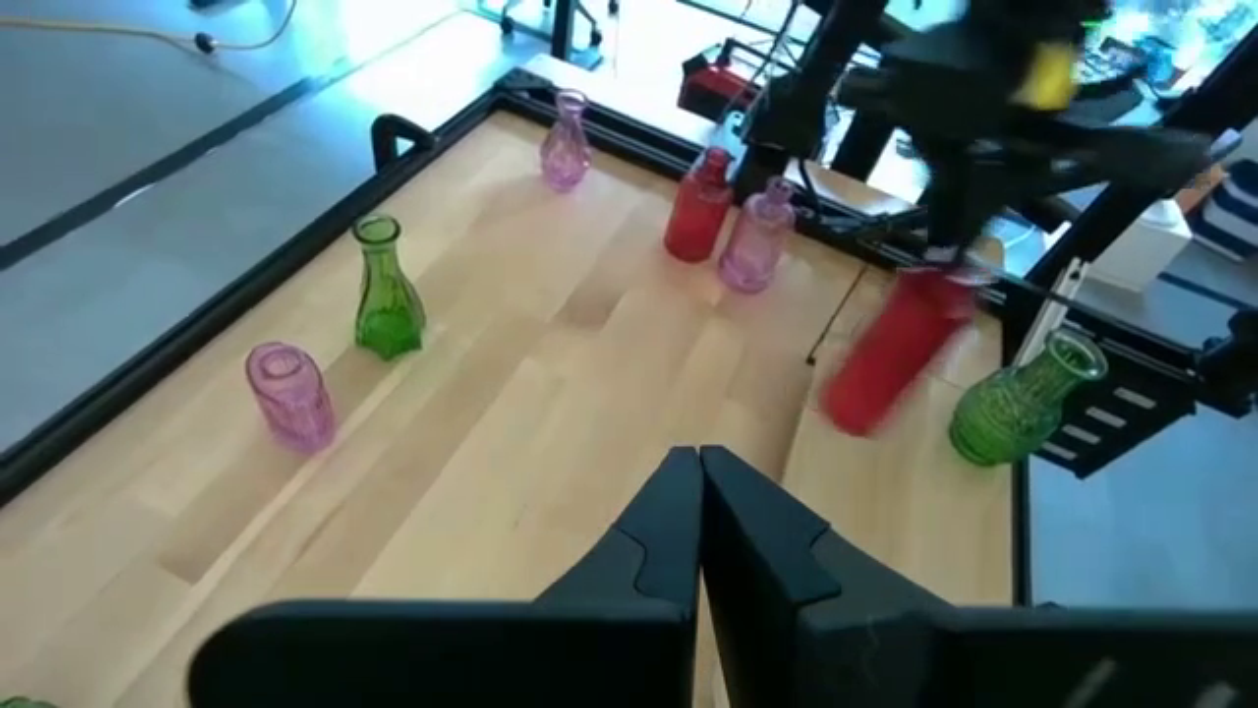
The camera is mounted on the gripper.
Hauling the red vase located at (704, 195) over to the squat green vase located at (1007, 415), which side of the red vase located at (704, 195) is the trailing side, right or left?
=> left
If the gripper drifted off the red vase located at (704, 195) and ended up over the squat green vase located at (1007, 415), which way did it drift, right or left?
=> right
